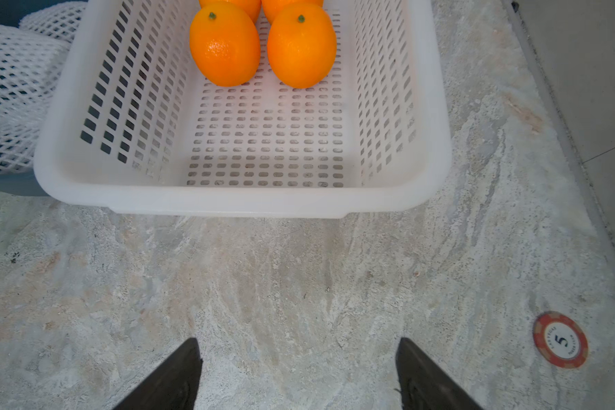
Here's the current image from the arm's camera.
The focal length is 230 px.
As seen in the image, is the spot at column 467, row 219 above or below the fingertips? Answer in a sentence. In the image, the spot at column 467, row 219 is above the fingertips.
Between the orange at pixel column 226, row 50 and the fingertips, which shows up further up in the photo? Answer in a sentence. In the photo, the orange at pixel column 226, row 50 appears further up.
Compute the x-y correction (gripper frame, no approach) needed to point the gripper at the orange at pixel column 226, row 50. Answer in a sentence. In the gripper frame, pointing the fingers straight at the orange at pixel column 226, row 50 calls for a shift of 7.3 cm left and 12.4 cm up.
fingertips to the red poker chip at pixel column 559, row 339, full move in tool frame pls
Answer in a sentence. It's 22.8 cm right, 8.9 cm down and 7.4 cm forward.
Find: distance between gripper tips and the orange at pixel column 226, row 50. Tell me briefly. My estimate: 26.3 cm.
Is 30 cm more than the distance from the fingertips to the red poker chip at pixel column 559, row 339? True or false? True
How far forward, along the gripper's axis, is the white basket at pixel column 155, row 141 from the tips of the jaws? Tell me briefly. 17.8 cm from the fingertips.
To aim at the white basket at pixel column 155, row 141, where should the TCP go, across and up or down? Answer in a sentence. Correction is 14.4 cm left and 4.6 cm up.
